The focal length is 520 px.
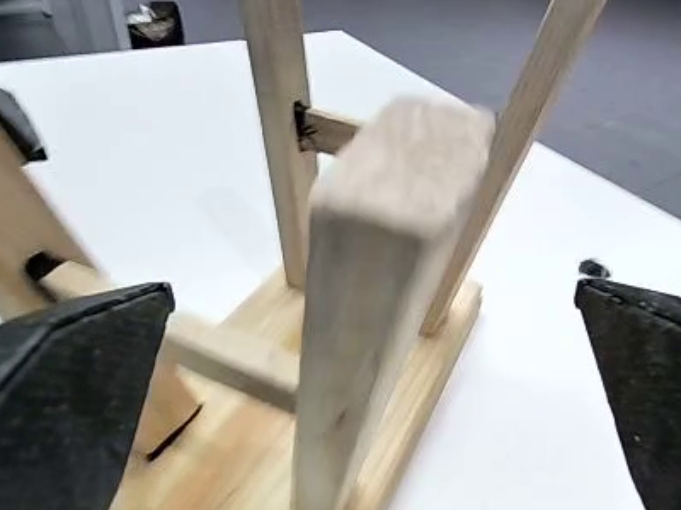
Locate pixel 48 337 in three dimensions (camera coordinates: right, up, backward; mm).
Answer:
(-38, -11, -68)

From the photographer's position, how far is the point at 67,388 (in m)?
0.07

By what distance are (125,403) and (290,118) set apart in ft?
0.55

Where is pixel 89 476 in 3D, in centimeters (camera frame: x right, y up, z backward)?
(-3.6, -3.2, -7.4)

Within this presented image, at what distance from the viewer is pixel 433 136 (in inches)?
4.12

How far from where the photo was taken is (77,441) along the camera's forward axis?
7.1cm

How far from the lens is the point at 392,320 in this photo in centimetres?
10.4

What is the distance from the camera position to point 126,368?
8.6 cm

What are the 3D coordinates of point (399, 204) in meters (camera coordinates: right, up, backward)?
(0.010, 0.009, -0.090)

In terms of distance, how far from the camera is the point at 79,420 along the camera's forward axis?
2.84 inches

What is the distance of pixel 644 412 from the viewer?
7.6 cm

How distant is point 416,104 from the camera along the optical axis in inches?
4.52

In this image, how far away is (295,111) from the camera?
228 mm
